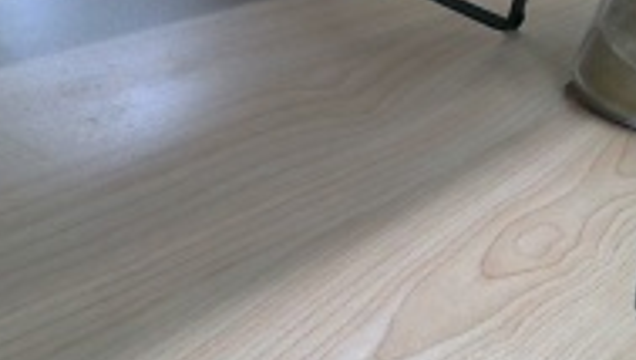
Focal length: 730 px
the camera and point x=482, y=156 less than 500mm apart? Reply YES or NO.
YES
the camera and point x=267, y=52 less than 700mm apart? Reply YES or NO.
YES
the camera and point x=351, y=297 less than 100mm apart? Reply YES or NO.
NO
